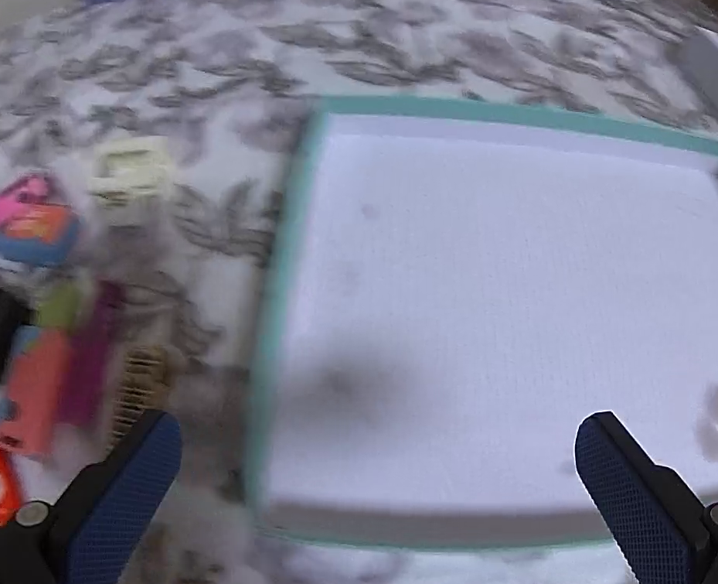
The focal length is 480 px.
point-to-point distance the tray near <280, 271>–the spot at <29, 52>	0.47 m
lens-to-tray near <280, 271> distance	0.21 m
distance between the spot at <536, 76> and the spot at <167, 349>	0.31 m
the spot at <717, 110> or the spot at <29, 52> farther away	The spot at <29, 52>
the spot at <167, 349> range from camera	0.22 m
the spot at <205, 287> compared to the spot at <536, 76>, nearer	The spot at <205, 287>
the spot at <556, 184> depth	0.26 m
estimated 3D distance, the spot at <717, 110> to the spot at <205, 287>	0.41 m
